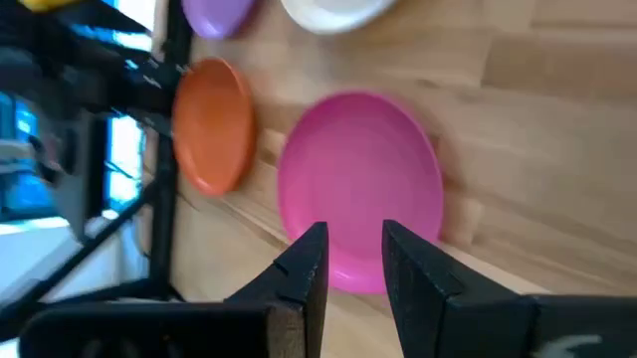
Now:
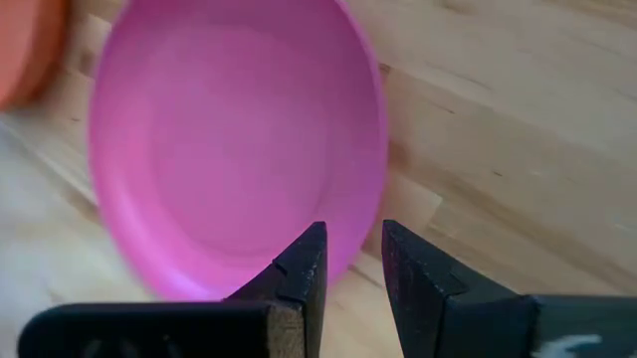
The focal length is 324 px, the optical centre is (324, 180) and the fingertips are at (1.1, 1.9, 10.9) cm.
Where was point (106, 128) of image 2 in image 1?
[288, 187]
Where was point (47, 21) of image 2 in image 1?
[249, 138]
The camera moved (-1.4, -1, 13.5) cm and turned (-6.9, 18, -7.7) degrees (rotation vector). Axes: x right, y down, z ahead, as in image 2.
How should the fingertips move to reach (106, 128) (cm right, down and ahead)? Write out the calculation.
In image 1: (288, 187)
Lens distortion: small
Corrected for the turn = (288, 187) rotated by (6.9, -18, 7.7) degrees = (179, 134)
Parallax in x = 179 - 106 = 73 px
Pixels from centre = 179 - 324 = -145 px
Depth = (focal length * move right - pixels from centre * move ahead) / parallax = (324 * (-1.4) - (-145) * 13.5) / 73 = (-453.6 - (-1957.5)) / 73 = 1503.9 / 73 = 20.6 cm
Right of the camera ~ -14.0 cm
Down from the camera ~ -3.3 cm
From the fingertips = (right, down, depth) - fingertips = (-14.0, -3.3, 20.6) - (1.1, 1.9, 10.9) = (-15.1, -5.2, 9.7) cm
Would the fingertips close on that exact spot? no
